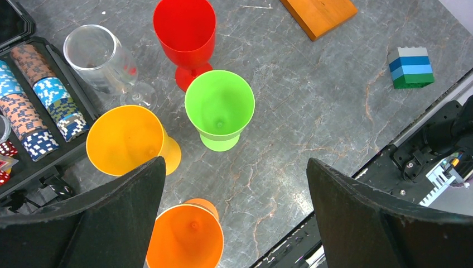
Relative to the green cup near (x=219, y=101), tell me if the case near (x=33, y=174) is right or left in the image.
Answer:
left
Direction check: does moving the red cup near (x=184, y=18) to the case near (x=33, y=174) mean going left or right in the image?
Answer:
left
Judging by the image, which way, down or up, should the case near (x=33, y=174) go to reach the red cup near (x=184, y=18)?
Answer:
up
